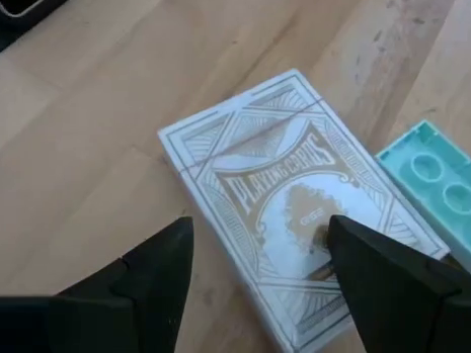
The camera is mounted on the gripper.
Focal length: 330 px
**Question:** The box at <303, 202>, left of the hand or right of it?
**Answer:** right

